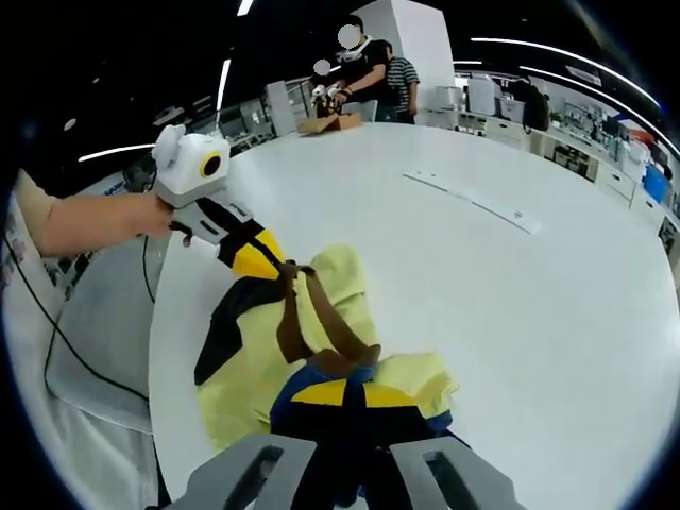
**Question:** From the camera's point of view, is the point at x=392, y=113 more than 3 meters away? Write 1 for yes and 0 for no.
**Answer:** 0

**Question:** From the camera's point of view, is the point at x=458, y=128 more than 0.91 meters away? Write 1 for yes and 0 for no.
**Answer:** 1

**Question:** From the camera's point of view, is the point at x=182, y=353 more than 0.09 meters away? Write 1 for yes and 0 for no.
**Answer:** 1

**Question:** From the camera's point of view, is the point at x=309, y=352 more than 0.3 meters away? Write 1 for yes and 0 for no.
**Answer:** 0

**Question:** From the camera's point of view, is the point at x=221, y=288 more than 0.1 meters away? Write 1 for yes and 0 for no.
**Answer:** 1

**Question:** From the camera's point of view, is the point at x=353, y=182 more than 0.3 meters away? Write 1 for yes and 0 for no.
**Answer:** 1

